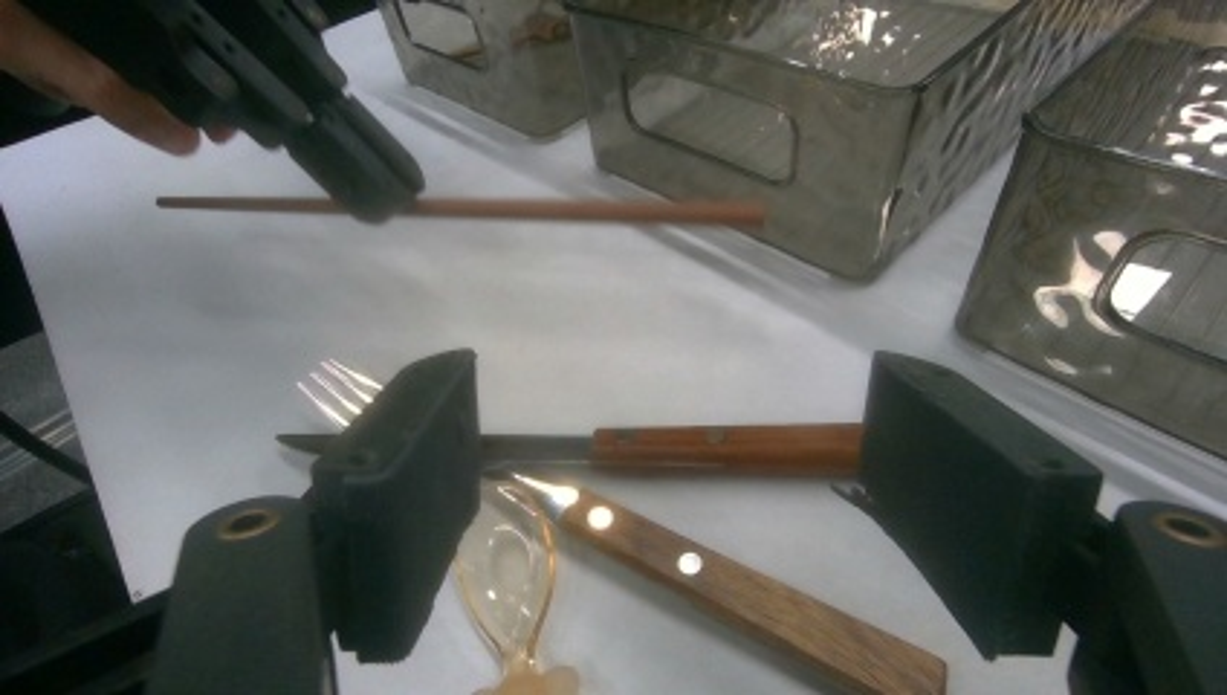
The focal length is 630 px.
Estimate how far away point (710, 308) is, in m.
0.237
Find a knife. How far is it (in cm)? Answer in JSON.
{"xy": [756, 450], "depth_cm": 18.0}
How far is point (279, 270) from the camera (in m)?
0.287
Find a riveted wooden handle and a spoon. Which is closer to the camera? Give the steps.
Riveted wooden handle: at (863, 658), depth ≈ 14.2 cm
Spoon: at (504, 557), depth ≈ 18.1 cm
Compare the depths: 14.2 < 18.1
Closer: riveted wooden handle
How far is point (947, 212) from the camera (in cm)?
25.4
